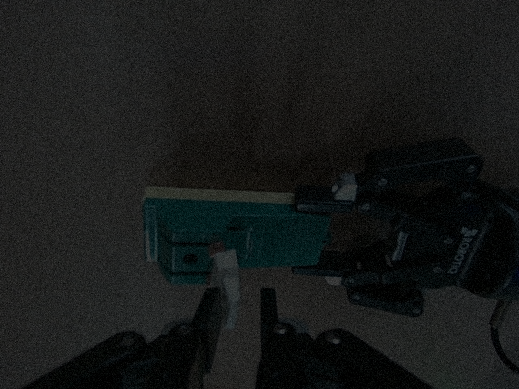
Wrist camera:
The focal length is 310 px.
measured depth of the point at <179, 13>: 0.160 m
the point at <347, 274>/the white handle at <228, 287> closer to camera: the white handle at <228, 287>
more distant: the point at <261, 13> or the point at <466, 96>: the point at <466, 96>
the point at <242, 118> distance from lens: 0.191 m
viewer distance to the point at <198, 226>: 0.175 m
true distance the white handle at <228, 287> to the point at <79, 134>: 0.123 m
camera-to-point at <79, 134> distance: 0.180 m
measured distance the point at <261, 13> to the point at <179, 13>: 0.043 m
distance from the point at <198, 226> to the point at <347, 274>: 0.118 m
